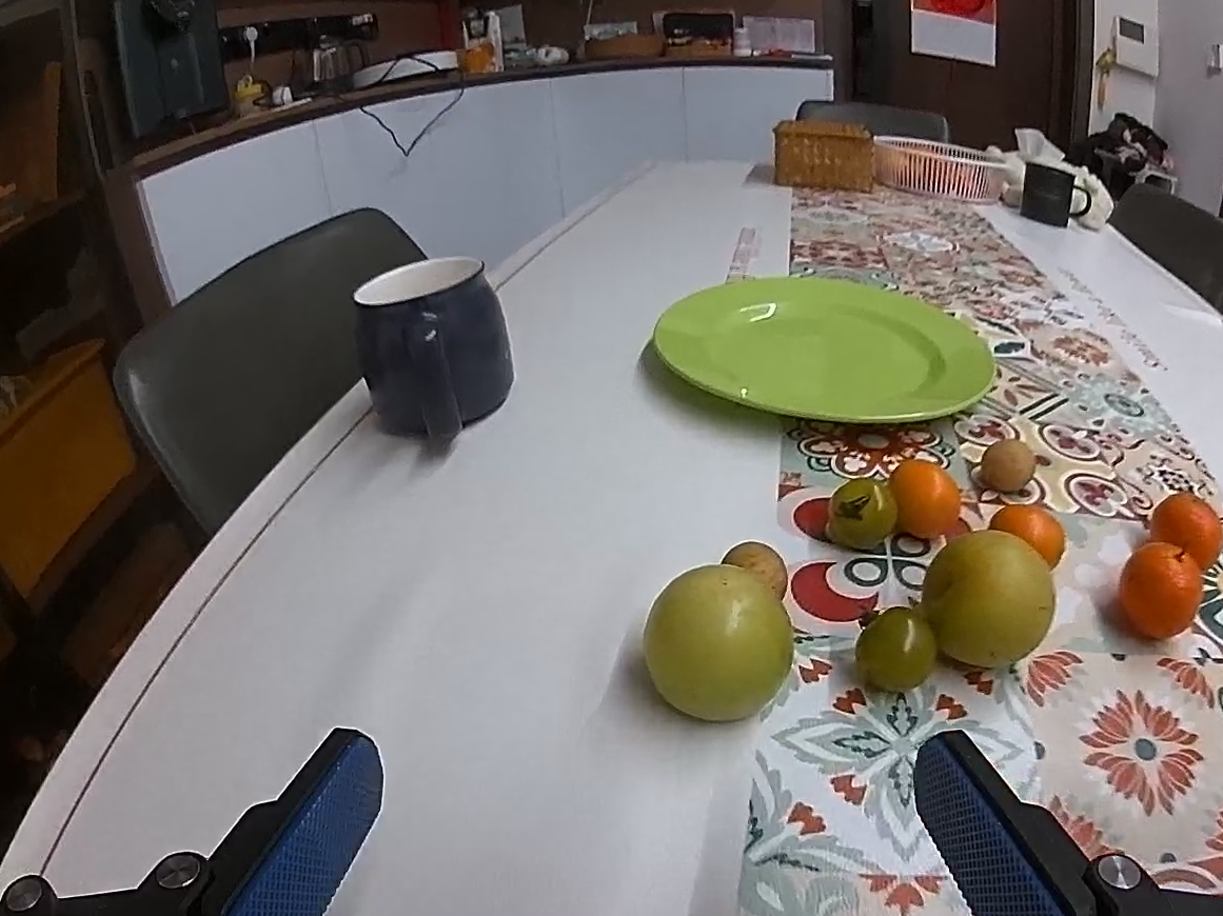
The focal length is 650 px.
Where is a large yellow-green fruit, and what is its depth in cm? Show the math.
Location: (716, 636)
Endpoints: (718, 564), (718, 720)
Apparent size = 720 - 564 = 156 px
Real size ~ 4.9 cm
Distance = focal length * real size / apparent size = 650 * 4.9 / 156 = 20.4 cm
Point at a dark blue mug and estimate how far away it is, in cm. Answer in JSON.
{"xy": [435, 360], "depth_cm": 30.5}
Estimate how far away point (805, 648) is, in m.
0.232
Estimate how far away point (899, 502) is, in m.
0.261
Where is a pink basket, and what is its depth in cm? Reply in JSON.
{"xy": [915, 165], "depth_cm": 85.2}
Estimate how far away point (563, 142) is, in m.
1.810
